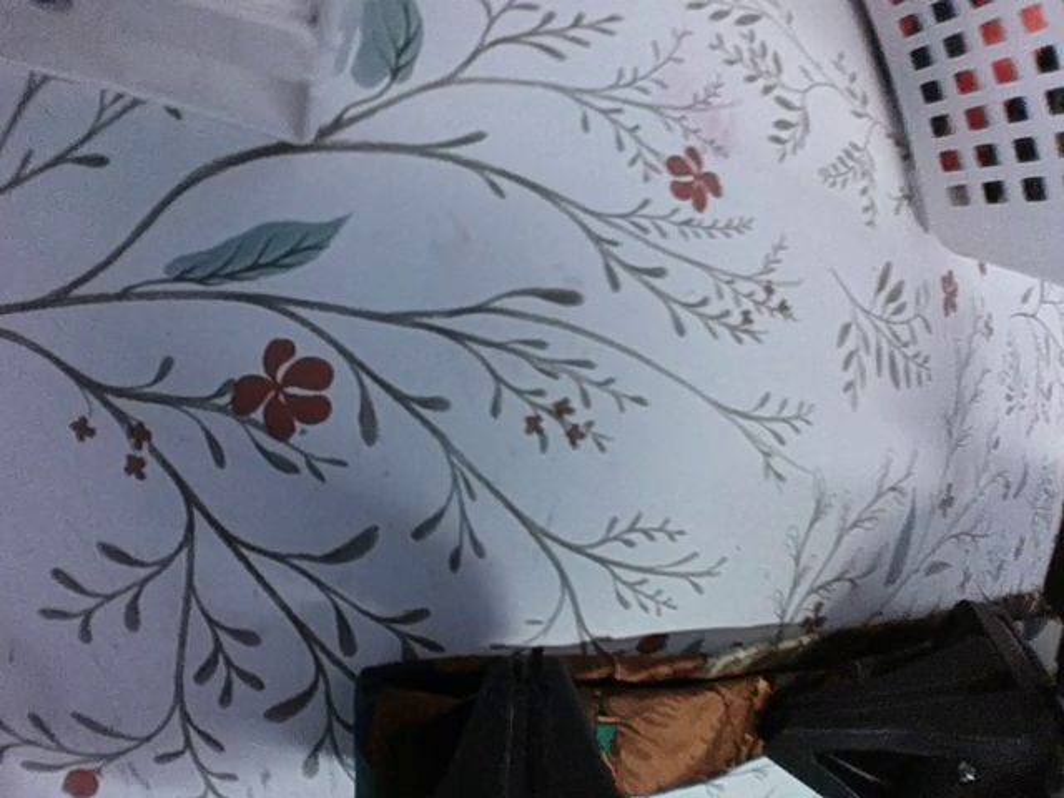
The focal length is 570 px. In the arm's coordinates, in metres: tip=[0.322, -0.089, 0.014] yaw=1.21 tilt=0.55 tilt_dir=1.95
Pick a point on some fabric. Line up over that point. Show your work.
Fabric: at (589, 341)
Going straight down, the gripper lands at: (506, 650)
Gap right in the image ≈ 0.017 m
Gap up in the image ≈ 0.061 m
Image right, in the arm's axes = (cos(yaw), sin(yaw)) = (cos(1.21), sin(1.21)) = (0.353, 0.936)
Image up, in the arm's axes = (-sin(yaw), cos(yaw)) = (-0.936, 0.353)
Move = gap right · image right + gap up · image up = 0.017 · (0.353, 0.936) + 0.061 · (-0.936, 0.353) = (-0.051, 0.037) m
Target = tip + move = (0.322, -0.089) + (-0.051, 0.037) = (0.271, -0.052) m
Length of the move = √((-0.051)² + 0.037²) = 0.063 m
Lined up to begin with (within 0.02 m)? 0.063 ≥ 0.02, so no
